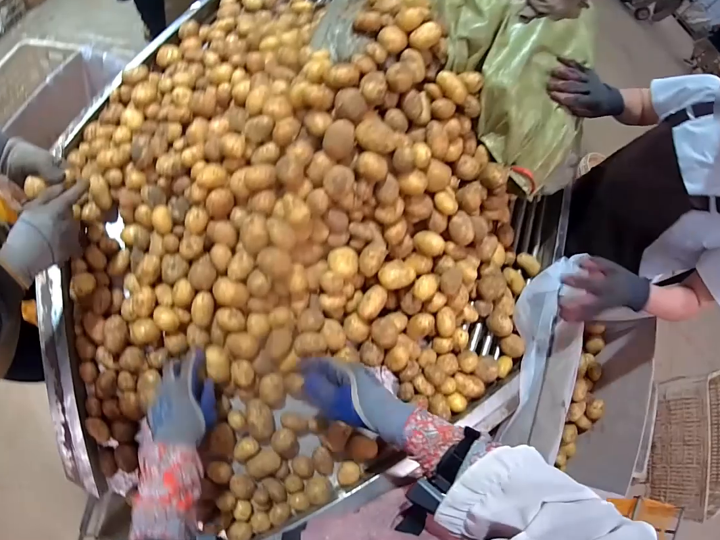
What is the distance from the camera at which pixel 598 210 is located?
2.641 feet

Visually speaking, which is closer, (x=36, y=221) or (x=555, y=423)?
(x=36, y=221)

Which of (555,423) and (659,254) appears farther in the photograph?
(659,254)

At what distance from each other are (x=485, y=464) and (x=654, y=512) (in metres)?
1.082

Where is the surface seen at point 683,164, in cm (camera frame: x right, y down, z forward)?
(61.5, -21.7, 56.0)

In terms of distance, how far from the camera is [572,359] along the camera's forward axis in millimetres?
632

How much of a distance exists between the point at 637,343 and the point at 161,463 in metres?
1.123

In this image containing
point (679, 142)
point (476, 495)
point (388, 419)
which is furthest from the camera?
point (679, 142)

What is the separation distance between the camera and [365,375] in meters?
0.488

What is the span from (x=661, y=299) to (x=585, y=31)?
532 mm

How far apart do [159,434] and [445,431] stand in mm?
346

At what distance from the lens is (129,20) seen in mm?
1659

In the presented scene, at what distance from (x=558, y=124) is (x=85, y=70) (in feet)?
3.937

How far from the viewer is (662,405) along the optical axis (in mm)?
1115

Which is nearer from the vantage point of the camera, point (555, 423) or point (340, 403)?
point (340, 403)

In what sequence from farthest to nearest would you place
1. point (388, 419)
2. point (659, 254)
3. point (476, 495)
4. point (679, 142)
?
point (659, 254), point (679, 142), point (388, 419), point (476, 495)

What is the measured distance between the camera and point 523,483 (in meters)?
0.337

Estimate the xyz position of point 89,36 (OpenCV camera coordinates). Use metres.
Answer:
(-1.469, -1.398, 1.625)

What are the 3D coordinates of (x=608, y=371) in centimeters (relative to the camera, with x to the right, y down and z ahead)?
(65.9, 24.3, 88.8)

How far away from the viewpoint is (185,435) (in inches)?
16.68

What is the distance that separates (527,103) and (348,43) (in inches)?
12.66

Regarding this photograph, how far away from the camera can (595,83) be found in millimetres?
592

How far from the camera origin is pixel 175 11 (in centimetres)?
81.5
